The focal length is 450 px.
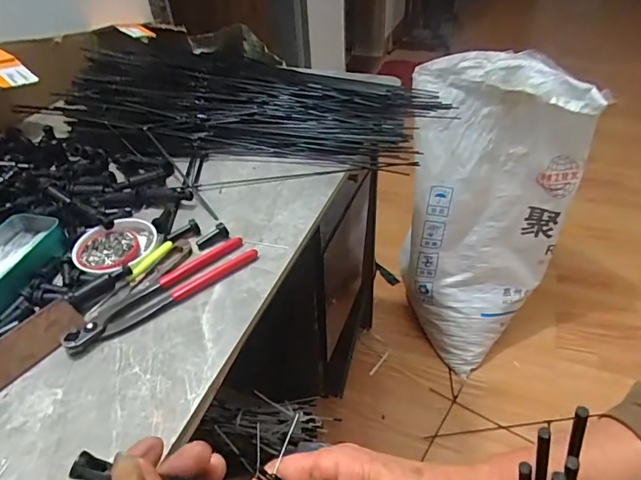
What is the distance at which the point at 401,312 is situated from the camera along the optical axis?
4.820 ft

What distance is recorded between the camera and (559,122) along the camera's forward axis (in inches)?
40.69

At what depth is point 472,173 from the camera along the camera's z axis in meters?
1.09

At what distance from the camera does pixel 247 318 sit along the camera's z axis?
1.460ft

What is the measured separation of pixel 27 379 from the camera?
0.40 m

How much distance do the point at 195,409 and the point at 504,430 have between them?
3.369 feet

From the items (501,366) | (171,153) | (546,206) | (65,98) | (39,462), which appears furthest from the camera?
(501,366)

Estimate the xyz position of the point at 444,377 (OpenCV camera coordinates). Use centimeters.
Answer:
(34.7, 38.5, 127.2)

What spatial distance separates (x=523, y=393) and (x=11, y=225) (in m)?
1.24

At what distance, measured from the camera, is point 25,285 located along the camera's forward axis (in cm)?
48.3

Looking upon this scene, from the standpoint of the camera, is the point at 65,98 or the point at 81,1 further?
the point at 81,1

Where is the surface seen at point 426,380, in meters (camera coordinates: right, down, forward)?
(0.293, 0.392, 1.263)

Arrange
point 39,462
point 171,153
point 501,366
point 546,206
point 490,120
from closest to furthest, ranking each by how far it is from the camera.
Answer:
1. point 39,462
2. point 171,153
3. point 490,120
4. point 546,206
5. point 501,366

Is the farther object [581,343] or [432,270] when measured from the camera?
[581,343]

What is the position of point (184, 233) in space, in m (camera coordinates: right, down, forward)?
(-0.163, -0.008, 0.544)

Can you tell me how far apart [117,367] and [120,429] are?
6.2 cm

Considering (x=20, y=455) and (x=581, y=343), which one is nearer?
(x=20, y=455)

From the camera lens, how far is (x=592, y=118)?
3.391 ft

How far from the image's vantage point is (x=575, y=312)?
59.58 inches

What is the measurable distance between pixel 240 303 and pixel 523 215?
92.5 cm

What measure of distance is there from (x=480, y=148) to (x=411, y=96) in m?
0.40

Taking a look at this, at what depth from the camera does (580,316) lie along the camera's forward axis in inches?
59.19

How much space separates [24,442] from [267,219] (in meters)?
0.32
